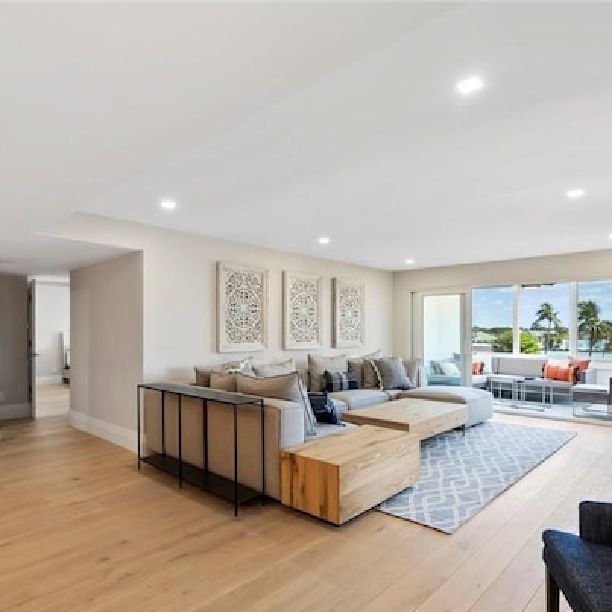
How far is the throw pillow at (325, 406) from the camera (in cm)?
390.4
